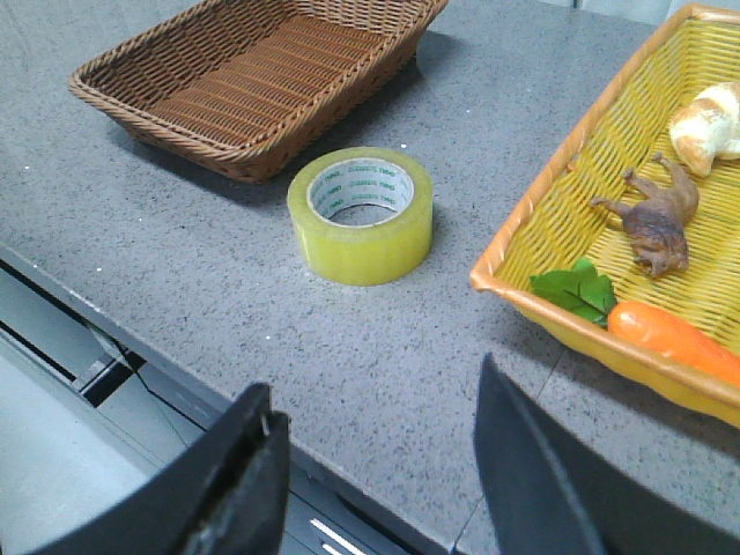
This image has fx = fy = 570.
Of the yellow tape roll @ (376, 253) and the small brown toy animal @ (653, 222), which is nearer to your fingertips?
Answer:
the yellow tape roll
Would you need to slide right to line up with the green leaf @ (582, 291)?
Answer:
yes
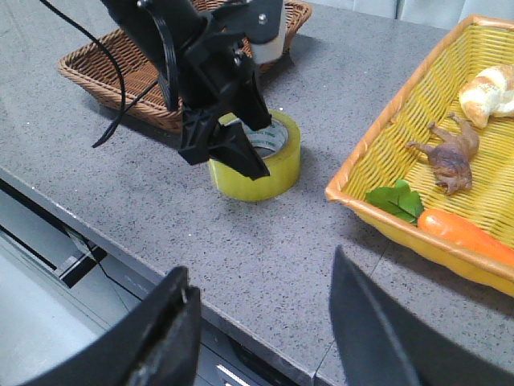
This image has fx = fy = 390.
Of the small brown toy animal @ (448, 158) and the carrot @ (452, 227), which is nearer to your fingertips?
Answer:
the carrot
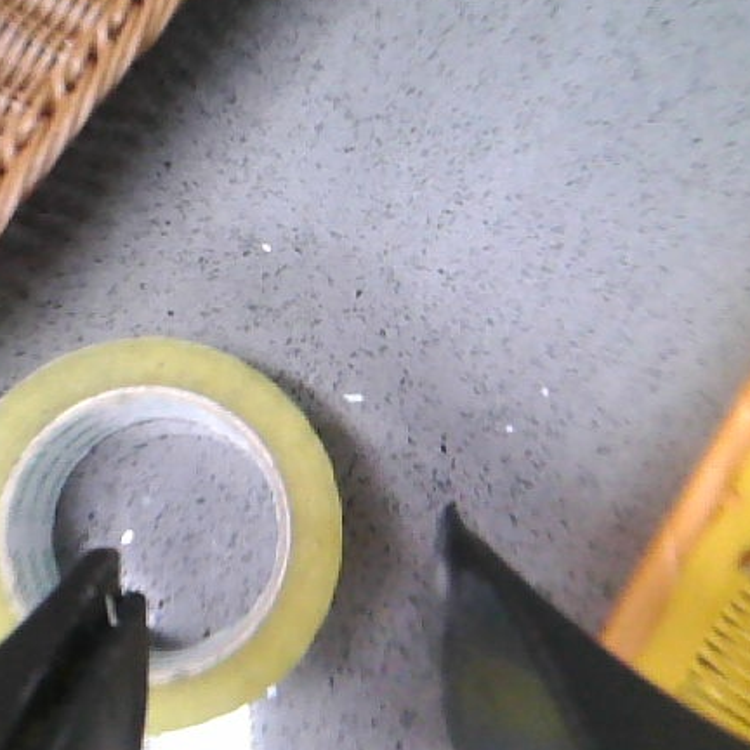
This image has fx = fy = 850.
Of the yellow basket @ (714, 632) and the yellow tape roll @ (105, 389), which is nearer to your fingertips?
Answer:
the yellow tape roll
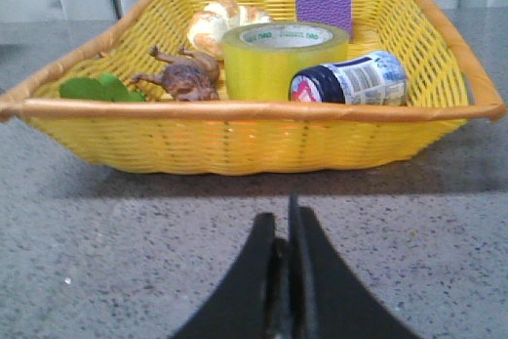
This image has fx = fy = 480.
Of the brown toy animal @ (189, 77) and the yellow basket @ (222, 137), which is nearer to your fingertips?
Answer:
the yellow basket
